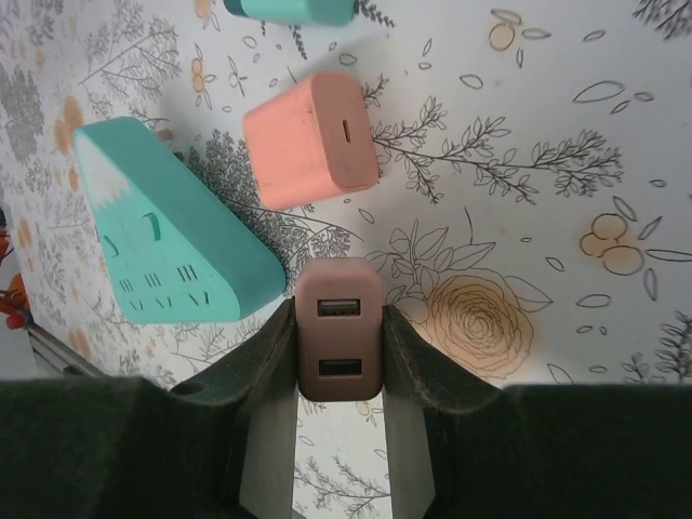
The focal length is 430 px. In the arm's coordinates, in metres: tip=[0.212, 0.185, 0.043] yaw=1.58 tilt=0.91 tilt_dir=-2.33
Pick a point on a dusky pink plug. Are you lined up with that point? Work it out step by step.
Dusky pink plug: pixel (338, 357)
Spot straight below the gripper: (394, 290)
Error right in the image ≈ 0.016 m (as if seen from straight overhead; perspective puts the point's pixel left of the landing spot)
Error up in the image ≈ -0.003 m
Image right, in the arm's axes = (cos(yaw), sin(yaw)) = (cos(1.58), sin(1.58)) = (-0.009, 1.000)
Image up, in the arm's axes = (-sin(yaw), cos(yaw)) = (-1.000, -0.009)
Move = error right · image right + error up · image up = 0.016 · (-0.009, 1.000) + (-0.003) · (-1.000, -0.009) = (0.003, 0.016) m
Goal = tip + move = (0.212, 0.185) + (0.003, 0.016) = (0.215, 0.201) m
Distance to move = √(0.003² + 0.016²) = 0.016 m
Lined up (within 0.02 m)? 0.016 < 0.02, so yes
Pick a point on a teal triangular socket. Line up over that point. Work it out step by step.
Teal triangular socket: pixel (163, 250)
Spot straight below the gripper: (394, 290)
Error right in the image ≈ -0.113 m
Error up in the image ≈ 0.003 m
Image right, in the arm's axes = (cos(yaw), sin(yaw)) = (cos(1.58), sin(1.58)) = (-0.009, 1.000)
Image up, in the arm's axes = (-sin(yaw), cos(yaw)) = (-1.000, -0.009)
Move = error right · image right + error up · image up = -0.113 · (-0.009, 1.000) + 0.003 · (-1.000, -0.009) = (-0.002, -0.113) m
Goal = tip + move = (0.212, 0.185) + (-0.002, -0.113) = (0.210, 0.072) m
Distance to move = √((-0.002)² + (-0.113)²) = 0.113 m
Lined up already (within 0.02 m)? 0.113 ≥ 0.02, so no
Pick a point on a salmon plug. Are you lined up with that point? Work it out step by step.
Salmon plug: pixel (307, 138)
Spot straight below the gripper: (394, 290)
Error right in the image ≈ -0.017 m
Error up in the image ≈ 0.058 m
Image right, in the arm's axes = (cos(yaw), sin(yaw)) = (cos(1.58), sin(1.58)) = (-0.009, 1.000)
Image up, in the arm's axes = (-sin(yaw), cos(yaw)) = (-1.000, -0.009)
Move = error right · image right + error up · image up = -0.017 · (-0.009, 1.000) + 0.058 · (-1.000, -0.009) = (-0.058, -0.018) m
Goal = tip + move = (0.212, 0.185) + (-0.058, -0.018) = (0.154, 0.167) m
Distance to move = √((-0.058)² + (-0.018)²) = 0.061 m
Lined up (within 0.02 m)? 0.061 ≥ 0.02, so no
